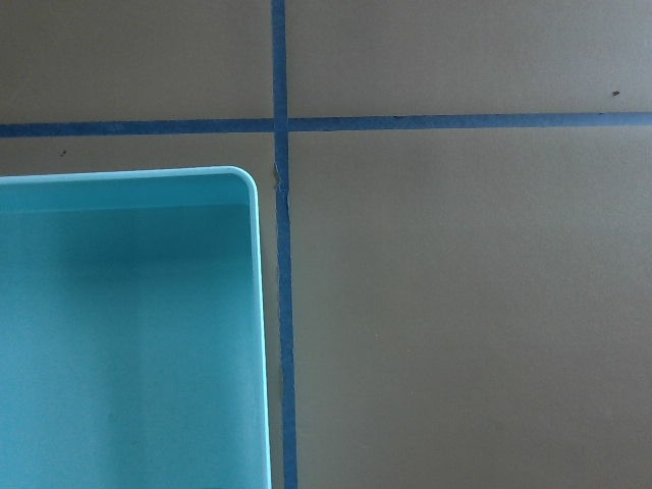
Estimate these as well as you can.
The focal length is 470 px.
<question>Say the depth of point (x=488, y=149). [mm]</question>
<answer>361</answer>
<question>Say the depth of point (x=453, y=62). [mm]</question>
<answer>360</answer>
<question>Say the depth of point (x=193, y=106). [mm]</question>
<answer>350</answer>
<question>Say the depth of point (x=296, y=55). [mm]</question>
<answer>354</answer>
